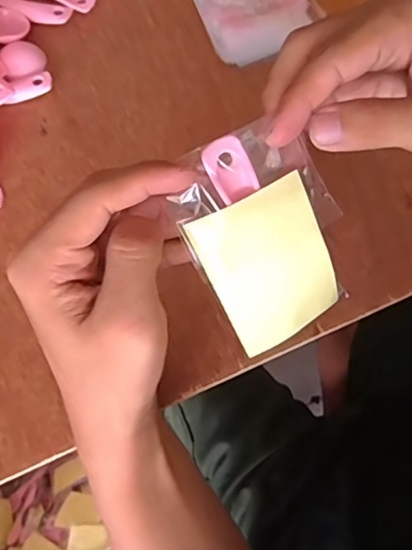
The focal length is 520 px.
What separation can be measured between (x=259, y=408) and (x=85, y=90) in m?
0.34

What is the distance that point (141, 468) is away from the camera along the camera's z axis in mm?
252

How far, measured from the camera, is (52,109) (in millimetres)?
393

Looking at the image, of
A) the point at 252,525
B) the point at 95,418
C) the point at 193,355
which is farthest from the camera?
the point at 252,525

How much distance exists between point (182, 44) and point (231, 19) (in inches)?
1.74

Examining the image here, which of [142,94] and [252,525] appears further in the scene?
[252,525]

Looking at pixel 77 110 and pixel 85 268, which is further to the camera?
pixel 77 110

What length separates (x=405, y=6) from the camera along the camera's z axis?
7.95 inches

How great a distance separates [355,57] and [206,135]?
0.18 metres

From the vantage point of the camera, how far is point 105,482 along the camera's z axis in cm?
25.1

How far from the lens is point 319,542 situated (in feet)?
1.44

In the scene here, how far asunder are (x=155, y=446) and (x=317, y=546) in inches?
10.08

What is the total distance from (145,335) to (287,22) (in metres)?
0.30

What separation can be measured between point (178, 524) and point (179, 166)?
0.18m

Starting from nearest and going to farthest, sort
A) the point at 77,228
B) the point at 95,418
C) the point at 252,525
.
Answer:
the point at 77,228 → the point at 95,418 → the point at 252,525

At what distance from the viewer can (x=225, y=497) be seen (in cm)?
51.6

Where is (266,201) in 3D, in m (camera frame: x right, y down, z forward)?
(0.029, -0.035, 0.240)

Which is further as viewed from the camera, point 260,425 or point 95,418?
point 260,425

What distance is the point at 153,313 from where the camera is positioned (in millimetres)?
207

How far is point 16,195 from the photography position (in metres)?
0.37

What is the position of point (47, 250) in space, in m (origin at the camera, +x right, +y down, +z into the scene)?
(-0.060, -0.010, 0.207)

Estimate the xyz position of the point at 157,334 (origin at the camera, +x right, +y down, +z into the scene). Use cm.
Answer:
(-1.8, 2.2, 20.9)

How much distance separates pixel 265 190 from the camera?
23.6 cm
